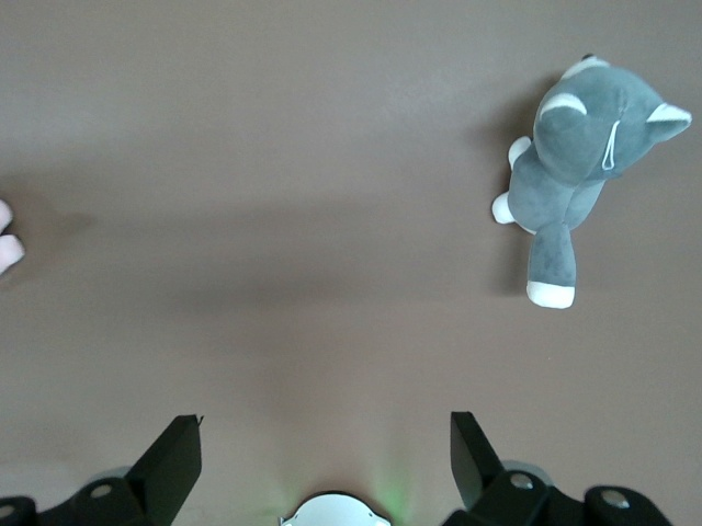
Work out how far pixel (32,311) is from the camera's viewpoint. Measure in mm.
638

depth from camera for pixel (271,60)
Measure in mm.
529

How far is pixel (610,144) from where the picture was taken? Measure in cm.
40.2

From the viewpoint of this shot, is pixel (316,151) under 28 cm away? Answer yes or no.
No

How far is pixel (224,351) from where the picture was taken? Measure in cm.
64.5

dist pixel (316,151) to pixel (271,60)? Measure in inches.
4.9

